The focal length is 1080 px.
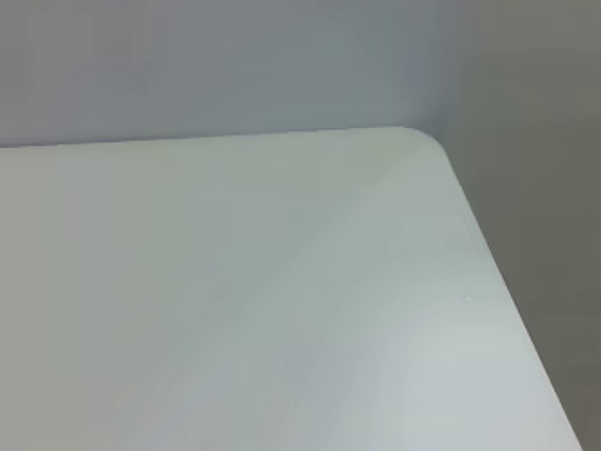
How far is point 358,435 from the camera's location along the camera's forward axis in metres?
0.540

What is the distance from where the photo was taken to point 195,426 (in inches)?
21.12

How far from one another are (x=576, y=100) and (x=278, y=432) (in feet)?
1.176

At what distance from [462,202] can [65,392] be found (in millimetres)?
284

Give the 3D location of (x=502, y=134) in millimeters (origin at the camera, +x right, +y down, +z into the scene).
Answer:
(144, -65, 770)

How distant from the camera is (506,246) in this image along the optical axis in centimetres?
85.4

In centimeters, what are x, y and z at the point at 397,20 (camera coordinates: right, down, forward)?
(6.1, -12.9, 68.3)

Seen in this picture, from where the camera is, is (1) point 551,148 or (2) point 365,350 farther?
(1) point 551,148

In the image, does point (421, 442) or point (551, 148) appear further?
point (551, 148)

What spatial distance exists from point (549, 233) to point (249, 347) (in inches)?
14.12

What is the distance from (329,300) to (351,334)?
0.029 meters

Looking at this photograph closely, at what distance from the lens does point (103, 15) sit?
0.639 m

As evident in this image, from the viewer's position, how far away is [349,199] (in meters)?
0.686

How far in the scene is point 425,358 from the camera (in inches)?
23.10

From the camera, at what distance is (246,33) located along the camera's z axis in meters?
0.667

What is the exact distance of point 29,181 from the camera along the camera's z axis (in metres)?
0.669

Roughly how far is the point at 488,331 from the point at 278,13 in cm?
22.9

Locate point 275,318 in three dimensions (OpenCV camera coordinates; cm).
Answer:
(-1.4, 5.1, 59.9)

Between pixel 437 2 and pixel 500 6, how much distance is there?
4.4cm

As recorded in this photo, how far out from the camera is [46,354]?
564mm

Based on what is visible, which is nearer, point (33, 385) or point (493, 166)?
point (33, 385)
